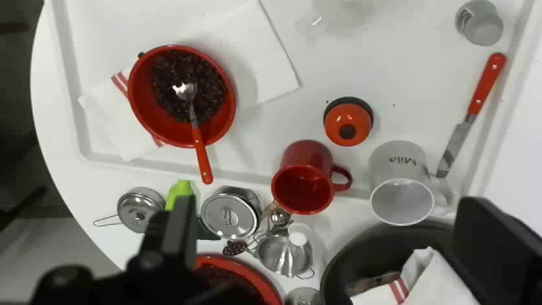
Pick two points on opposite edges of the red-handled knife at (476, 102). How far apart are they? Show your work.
Actual span ≈ 19.5 cm
Edges: (439, 177), (501, 53)
Span in the image = √((501 − 439)² + (177 − 53)²) = 139 px
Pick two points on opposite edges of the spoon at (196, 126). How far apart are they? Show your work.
Actual span ≈ 14.9 cm
Edges: (182, 81), (212, 175)
Span in the image = √((212 − 182)² + (175 − 81)²) = 99 px
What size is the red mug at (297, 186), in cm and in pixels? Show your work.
Actual span ≈ 10.9 cm
Edges: (278, 205), (331, 155)
Span in the image = √((331 − 278)² + (205 − 155)²) = 73 px
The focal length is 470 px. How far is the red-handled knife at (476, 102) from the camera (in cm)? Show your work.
Distance = focal length × actual span ÷ span in the image = 470 × 19.5 ÷ 139 = 65.9 cm
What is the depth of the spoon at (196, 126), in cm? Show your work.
Distance = focal length × actual span ÷ span in the image = 470 × 14.9 ÷ 99 = 70.7 cm
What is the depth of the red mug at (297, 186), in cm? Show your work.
Distance = focal length × actual span ÷ span in the image = 470 × 10.9 ÷ 73 = 70.2 cm
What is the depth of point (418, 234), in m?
0.793
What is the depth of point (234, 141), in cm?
76.3
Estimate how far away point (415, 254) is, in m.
0.796
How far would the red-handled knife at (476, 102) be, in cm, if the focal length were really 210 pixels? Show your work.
Distance = focal length × actual span ÷ span in the image = 210 × 19.5 ÷ 139 = 29.5 cm
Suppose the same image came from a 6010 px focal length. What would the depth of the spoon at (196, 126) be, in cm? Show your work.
Distance = focal length × actual span ÷ span in the image = 6010 × 14.9 ÷ 99 = 904.5 cm
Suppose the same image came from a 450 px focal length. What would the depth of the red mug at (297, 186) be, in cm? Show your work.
Distance = focal length × actual span ÷ span in the image = 450 × 10.9 ÷ 73 = 67.2 cm
